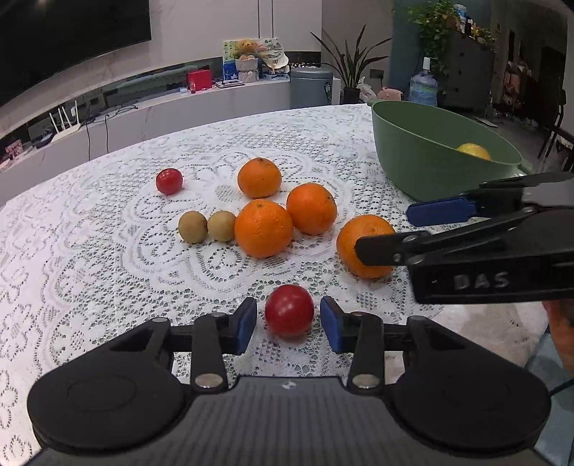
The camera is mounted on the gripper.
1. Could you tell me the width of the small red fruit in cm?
2.9
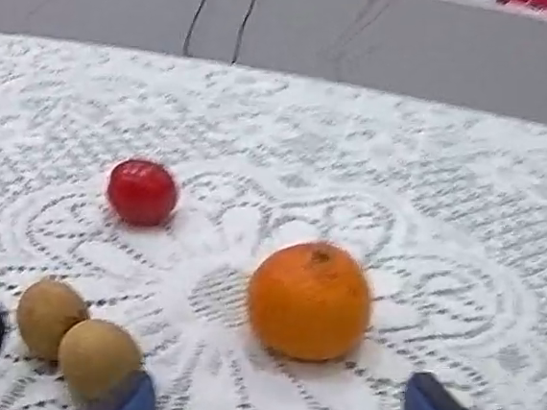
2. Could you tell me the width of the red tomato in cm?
3.3
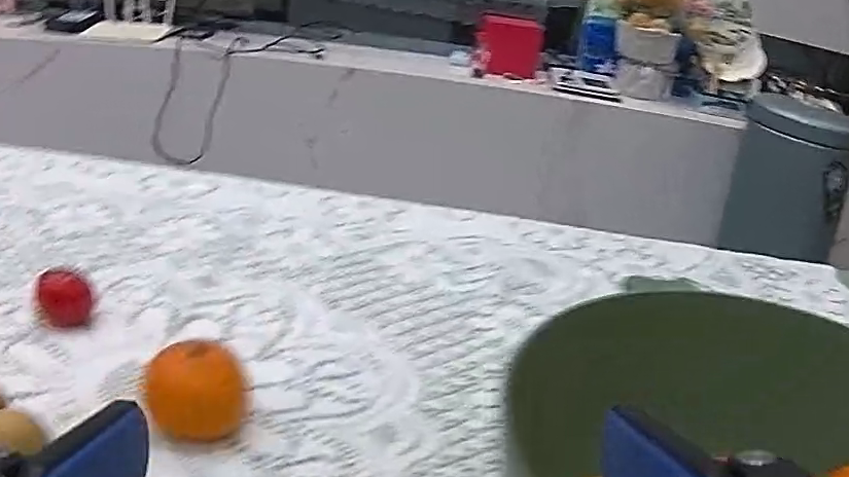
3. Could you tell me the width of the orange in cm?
4.5
